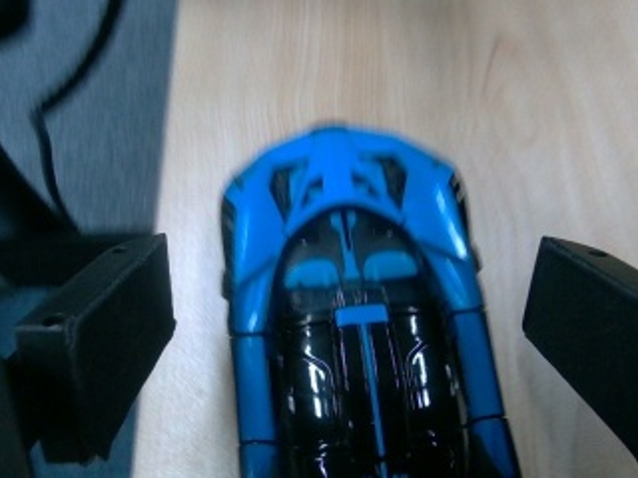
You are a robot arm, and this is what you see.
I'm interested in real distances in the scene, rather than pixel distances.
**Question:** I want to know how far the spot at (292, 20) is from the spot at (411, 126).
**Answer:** Approximately 64 millimeters

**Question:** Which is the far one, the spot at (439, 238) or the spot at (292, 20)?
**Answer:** The spot at (292, 20)

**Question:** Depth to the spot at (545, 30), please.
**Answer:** Approximately 162 millimeters

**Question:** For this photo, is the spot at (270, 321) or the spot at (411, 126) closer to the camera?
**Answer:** The spot at (270, 321)

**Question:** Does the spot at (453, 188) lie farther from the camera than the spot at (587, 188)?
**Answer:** No

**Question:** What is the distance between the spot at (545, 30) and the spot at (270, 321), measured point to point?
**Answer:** Approximately 148 millimeters

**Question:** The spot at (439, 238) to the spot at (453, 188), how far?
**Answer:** Approximately 16 millimeters

